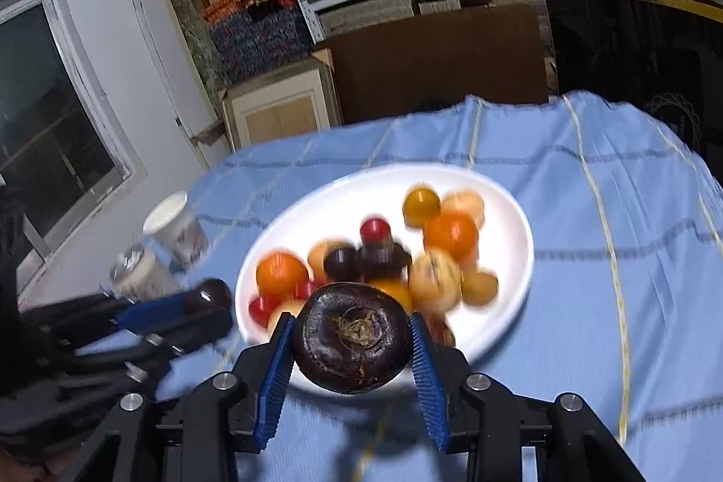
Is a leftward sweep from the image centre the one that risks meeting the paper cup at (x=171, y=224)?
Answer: yes
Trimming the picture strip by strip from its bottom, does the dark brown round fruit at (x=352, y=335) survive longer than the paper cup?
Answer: no
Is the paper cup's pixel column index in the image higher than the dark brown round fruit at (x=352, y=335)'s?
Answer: no
